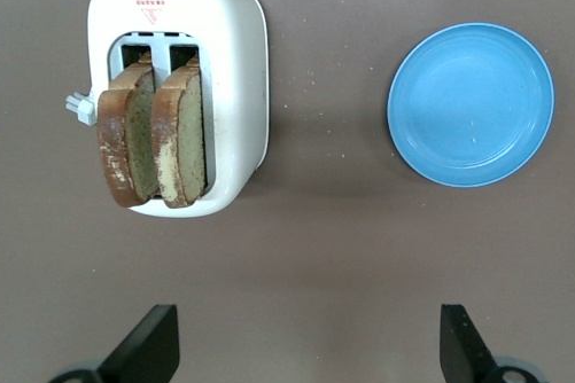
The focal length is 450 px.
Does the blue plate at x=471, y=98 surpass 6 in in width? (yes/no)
yes

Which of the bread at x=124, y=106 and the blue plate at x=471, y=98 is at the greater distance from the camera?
the blue plate

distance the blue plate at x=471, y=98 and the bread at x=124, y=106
390 mm

